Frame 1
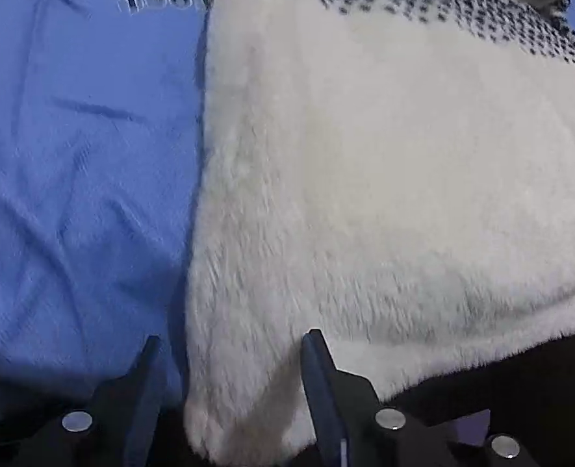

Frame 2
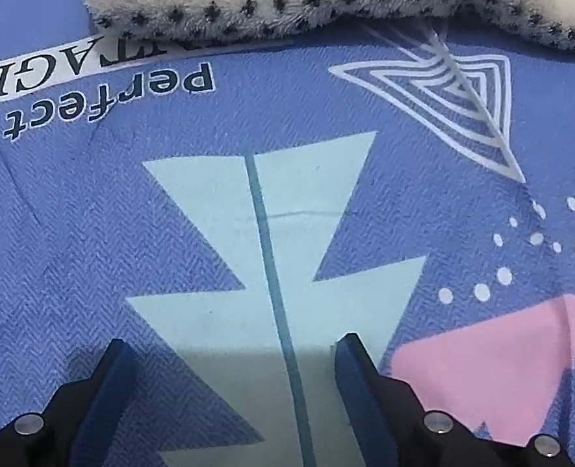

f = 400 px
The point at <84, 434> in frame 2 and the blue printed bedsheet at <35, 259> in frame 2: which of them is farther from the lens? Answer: The blue printed bedsheet at <35, 259> in frame 2 sits farther back.
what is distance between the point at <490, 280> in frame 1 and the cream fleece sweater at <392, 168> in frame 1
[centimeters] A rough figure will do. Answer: That's roughly 7 cm.
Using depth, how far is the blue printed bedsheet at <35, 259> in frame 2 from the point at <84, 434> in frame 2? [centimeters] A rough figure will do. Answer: They're about 8 cm apart.
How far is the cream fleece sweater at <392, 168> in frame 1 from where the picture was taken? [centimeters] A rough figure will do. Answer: Maybe 17 cm.
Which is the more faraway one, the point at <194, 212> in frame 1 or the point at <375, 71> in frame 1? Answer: The point at <375, 71> in frame 1.
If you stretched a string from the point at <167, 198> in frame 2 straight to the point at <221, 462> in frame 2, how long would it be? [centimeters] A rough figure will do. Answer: I'd say 9 cm.
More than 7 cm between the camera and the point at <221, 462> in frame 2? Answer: Yes
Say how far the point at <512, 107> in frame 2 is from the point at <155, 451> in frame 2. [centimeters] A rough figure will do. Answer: I get 20 cm.
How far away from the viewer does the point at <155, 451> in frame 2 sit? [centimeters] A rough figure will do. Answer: Roughly 10 cm from the viewpoint.
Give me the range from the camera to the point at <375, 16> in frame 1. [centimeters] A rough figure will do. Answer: About 22 cm.
